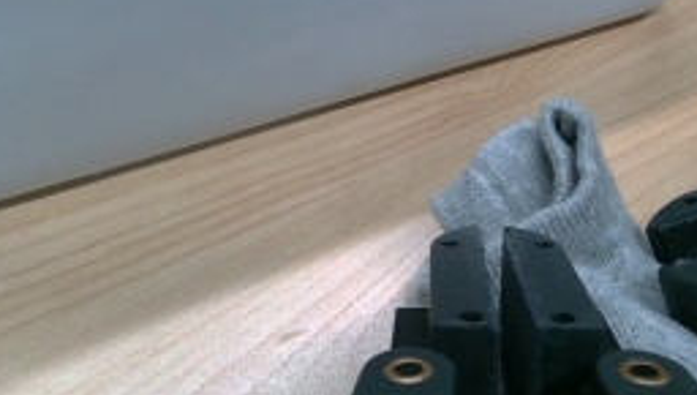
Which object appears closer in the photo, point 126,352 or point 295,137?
point 126,352

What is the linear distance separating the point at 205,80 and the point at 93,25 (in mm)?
27

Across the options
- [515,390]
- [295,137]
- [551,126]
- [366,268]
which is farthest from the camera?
[295,137]

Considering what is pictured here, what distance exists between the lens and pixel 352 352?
0.411 feet

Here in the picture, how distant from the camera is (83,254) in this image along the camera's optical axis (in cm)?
13.9

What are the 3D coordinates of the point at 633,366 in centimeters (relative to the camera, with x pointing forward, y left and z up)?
(6.6, -3.4, -2.0)

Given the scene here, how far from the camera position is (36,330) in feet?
0.413

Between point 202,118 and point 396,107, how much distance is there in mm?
57

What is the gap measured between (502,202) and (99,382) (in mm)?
85

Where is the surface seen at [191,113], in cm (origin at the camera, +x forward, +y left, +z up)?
(15.1, 3.7, 2.0)

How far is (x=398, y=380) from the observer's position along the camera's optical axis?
0.068m

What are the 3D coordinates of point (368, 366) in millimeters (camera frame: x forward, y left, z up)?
(70, -3, -20)

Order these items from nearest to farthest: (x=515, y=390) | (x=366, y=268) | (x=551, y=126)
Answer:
(x=515, y=390) → (x=551, y=126) → (x=366, y=268)

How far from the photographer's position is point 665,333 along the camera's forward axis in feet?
0.294

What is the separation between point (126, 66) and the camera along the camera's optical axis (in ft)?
0.441

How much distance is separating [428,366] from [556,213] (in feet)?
0.151

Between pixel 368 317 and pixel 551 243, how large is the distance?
0.173 feet

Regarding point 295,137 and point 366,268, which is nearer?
point 366,268

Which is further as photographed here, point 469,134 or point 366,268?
point 469,134

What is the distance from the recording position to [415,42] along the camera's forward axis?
0.173 meters

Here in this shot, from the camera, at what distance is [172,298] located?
132 mm

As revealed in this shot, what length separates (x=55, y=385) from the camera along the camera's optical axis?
118 millimetres

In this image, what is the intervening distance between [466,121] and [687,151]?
73 mm
